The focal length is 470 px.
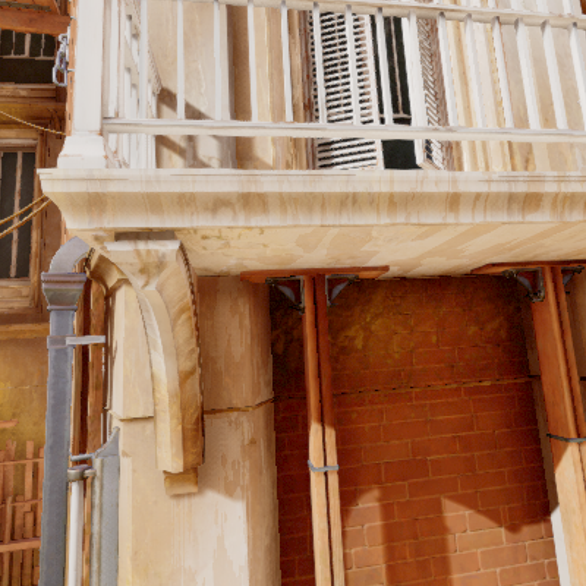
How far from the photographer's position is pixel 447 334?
319 cm

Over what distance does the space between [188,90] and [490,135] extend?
197 cm

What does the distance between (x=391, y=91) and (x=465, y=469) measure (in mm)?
2908

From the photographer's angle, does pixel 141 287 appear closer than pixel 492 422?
Yes

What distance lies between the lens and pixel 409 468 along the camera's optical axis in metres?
3.05

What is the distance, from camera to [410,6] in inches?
71.4

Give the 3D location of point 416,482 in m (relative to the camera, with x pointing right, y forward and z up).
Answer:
(0.80, 3.04, -1.20)

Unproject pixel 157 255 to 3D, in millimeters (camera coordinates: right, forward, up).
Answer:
(-455, 1627, 133)

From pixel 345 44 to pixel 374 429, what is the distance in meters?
2.84

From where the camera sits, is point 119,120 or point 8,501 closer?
point 119,120

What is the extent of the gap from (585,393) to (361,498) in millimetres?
1549

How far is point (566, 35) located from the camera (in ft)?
11.0

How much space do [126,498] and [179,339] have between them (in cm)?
95

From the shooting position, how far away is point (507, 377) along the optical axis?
3196 millimetres

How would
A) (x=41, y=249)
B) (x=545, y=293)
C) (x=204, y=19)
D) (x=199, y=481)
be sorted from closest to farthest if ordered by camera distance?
(x=199, y=481), (x=545, y=293), (x=204, y=19), (x=41, y=249)

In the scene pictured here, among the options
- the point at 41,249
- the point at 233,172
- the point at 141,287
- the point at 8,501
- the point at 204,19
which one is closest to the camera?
the point at 233,172

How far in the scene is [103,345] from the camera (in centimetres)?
317

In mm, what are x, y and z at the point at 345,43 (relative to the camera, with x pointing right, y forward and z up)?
(438, 3731, 2083)

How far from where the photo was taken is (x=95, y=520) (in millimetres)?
2528

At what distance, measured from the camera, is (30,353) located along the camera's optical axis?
297 inches

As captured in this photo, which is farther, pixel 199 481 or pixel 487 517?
pixel 487 517

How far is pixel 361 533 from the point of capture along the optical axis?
2964mm

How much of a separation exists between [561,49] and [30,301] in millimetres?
8098
